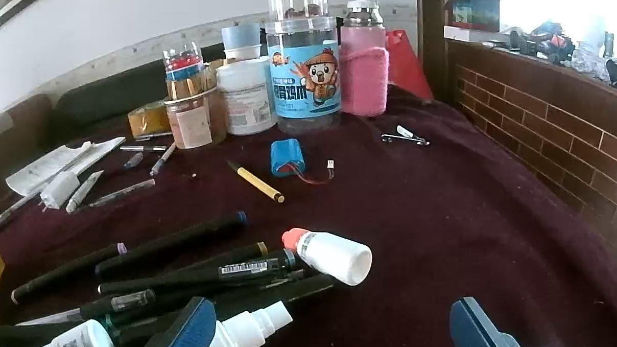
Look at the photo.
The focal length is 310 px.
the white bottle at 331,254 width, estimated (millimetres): 26
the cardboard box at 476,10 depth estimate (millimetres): 911
